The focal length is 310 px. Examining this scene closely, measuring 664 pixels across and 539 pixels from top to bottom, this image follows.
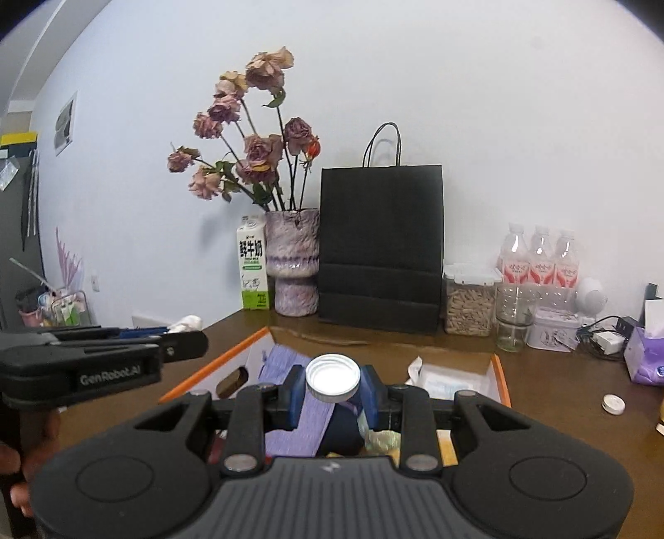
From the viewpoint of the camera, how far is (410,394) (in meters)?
0.09

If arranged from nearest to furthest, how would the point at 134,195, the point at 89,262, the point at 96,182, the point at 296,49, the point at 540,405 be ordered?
1. the point at 540,405
2. the point at 296,49
3. the point at 134,195
4. the point at 96,182
5. the point at 89,262

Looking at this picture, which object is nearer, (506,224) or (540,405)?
(540,405)

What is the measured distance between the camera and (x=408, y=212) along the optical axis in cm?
55.3

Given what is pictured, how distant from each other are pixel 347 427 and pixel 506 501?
0.28m

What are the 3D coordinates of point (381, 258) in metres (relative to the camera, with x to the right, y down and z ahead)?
(0.095, -0.079, 0.599)

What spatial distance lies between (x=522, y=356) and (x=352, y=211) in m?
0.43

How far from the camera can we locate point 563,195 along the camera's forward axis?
1.654 feet

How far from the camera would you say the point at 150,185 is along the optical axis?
0.94m

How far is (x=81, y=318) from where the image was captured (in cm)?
134.5

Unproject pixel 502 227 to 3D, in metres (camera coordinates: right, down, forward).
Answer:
(0.367, -0.155, 0.585)

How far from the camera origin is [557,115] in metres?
0.45

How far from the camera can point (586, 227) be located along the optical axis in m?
0.50

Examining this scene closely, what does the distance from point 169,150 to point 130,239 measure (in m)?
0.43

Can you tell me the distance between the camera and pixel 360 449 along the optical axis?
11.11 inches

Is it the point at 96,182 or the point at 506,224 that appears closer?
the point at 506,224

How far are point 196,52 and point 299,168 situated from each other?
0.66 m

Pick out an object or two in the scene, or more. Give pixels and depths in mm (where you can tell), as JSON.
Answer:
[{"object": "box", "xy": [233, 357], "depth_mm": 382}, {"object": "white bottle cap", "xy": [332, 376], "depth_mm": 143}, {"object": "pouch", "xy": [291, 431]}]
